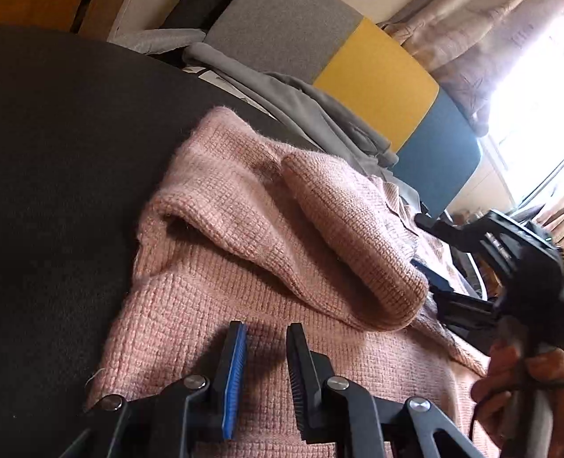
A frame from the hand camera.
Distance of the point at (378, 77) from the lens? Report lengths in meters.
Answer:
About 0.791 meters
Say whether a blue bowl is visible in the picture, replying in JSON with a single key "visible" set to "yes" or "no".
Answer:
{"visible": "no"}
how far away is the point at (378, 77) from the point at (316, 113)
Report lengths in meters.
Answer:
About 0.316 meters
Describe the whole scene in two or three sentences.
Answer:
A pink knitted garment lies loosely folded on a dark surface, with grey fabric and a grey, yellow and blue panelled item behind it. Black gripper jaws reach in from the bottom edge, and a hand holds another black device at the right. Bright light comes in near a patterned curtain at the upper right.
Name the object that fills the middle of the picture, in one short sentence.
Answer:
It is a pink knitted garment, loosely folded.
